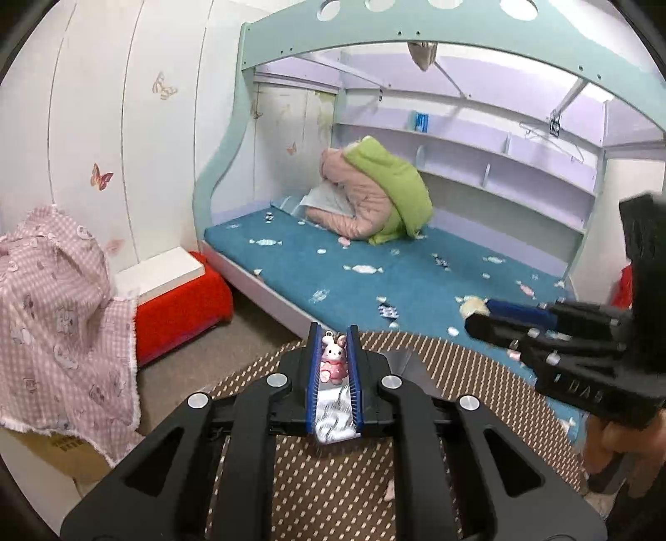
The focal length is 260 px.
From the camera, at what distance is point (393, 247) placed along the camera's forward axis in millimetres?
1341

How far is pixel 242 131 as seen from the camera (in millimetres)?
1248

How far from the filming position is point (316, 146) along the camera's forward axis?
177.0 centimetres

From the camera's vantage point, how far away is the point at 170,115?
35.16 inches

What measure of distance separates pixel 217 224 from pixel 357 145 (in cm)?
93.0

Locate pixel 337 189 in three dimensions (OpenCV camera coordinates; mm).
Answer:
(23, -443, 1409)

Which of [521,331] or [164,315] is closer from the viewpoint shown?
[521,331]

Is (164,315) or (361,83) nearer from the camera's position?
(164,315)

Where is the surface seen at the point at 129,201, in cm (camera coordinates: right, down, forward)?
(-99.0, -32.3, 91.5)

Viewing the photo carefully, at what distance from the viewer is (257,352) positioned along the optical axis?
1187mm

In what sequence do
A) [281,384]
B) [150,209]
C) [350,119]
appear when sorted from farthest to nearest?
1. [350,119]
2. [150,209]
3. [281,384]

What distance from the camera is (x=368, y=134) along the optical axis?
5.498ft

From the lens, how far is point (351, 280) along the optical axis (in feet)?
3.449

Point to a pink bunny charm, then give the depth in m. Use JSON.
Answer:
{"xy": [333, 359], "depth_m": 0.116}

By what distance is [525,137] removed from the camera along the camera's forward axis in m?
1.056

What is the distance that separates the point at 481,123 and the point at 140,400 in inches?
93.82

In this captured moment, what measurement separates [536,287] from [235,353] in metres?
1.655

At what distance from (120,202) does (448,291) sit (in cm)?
158.7
